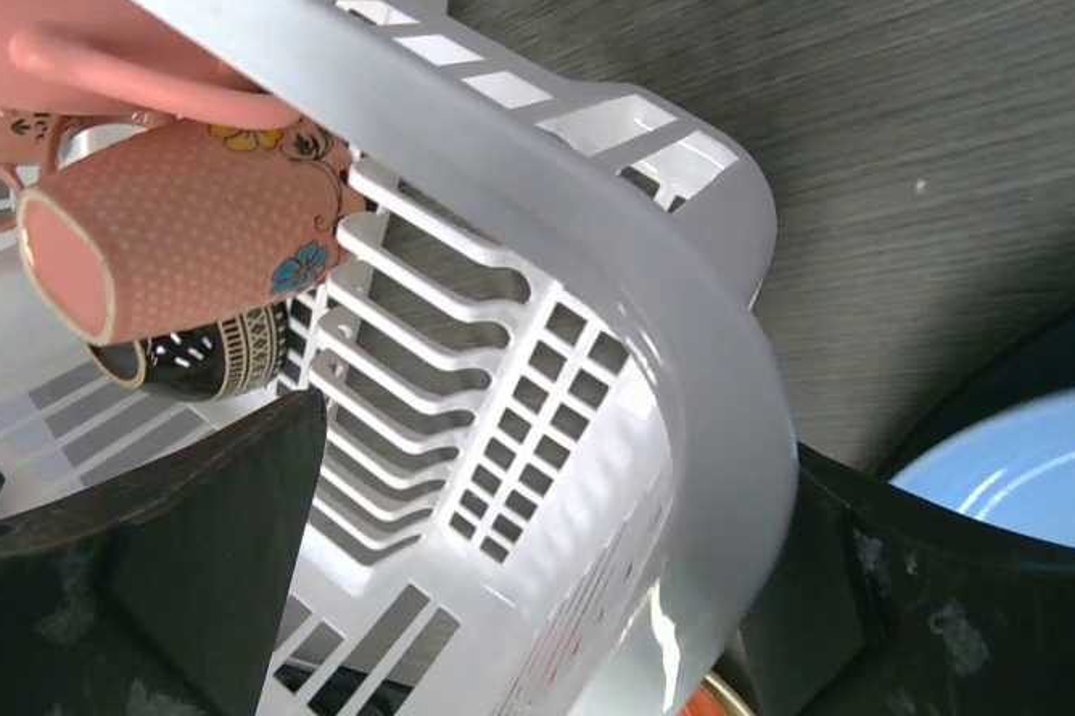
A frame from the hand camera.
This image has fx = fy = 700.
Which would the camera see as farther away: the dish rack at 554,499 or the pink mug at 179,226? the dish rack
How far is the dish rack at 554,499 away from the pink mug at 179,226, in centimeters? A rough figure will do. 19cm
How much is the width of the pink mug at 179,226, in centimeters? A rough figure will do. 7cm
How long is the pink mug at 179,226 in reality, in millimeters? 111mm
